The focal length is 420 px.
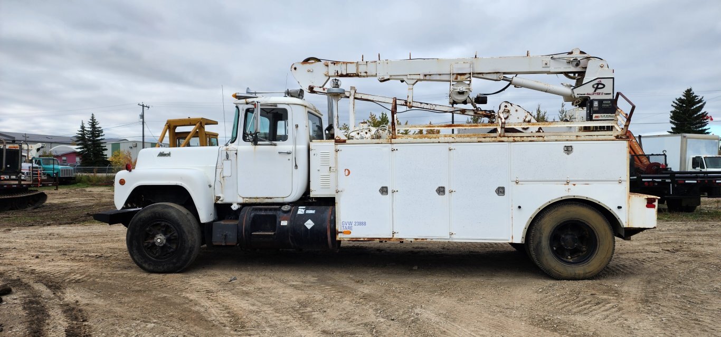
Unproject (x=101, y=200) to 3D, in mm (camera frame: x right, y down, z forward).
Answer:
(-12123, 1495, 19672)

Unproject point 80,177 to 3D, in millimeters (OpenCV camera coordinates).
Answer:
(-21621, 672, 32438)

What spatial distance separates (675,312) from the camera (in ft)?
15.1

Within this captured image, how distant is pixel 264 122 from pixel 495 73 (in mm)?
3819

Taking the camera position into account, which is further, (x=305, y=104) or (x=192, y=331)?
(x=305, y=104)

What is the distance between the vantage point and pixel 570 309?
4688 millimetres

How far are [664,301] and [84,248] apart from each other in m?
9.56

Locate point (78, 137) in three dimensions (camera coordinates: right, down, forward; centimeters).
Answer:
(-3620, -404, 5400)

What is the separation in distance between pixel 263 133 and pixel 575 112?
5124 mm

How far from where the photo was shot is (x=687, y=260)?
704cm

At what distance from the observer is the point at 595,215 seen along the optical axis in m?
5.64

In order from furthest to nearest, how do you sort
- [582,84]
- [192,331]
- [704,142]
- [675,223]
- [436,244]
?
[704,142], [675,223], [436,244], [582,84], [192,331]

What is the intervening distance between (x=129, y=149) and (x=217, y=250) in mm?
66983

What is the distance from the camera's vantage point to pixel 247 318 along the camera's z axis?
4.53 meters

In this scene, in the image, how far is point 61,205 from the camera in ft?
58.7

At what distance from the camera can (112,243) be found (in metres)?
8.70

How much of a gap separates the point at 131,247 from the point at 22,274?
1.71 meters

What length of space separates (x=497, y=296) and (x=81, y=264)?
6.49 m

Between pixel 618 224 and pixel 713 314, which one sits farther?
pixel 618 224

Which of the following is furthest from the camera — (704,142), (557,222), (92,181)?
(92,181)

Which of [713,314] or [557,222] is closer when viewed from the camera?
[713,314]

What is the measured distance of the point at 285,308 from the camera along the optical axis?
15.9ft

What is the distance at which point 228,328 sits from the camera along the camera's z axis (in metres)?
4.29
